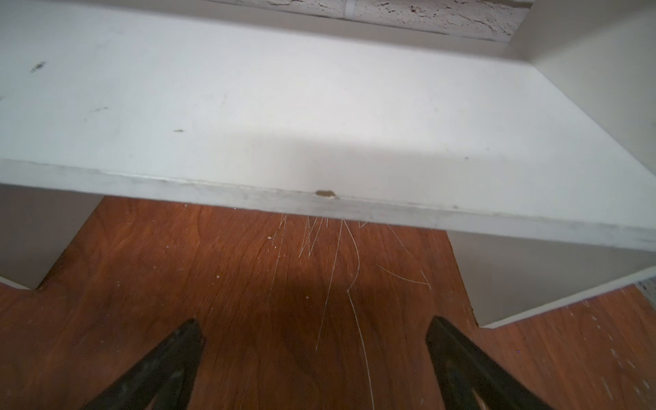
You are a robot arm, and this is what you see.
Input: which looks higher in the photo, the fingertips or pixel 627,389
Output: The fingertips are higher in the photo.
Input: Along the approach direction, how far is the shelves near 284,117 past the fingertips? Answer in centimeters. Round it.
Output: 3 cm.
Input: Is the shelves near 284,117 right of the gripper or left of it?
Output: Looks like left.
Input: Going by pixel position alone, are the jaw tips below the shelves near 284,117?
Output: Yes.
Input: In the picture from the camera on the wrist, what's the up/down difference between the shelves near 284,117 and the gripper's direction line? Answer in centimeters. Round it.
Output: 8 cm up in the wrist view.
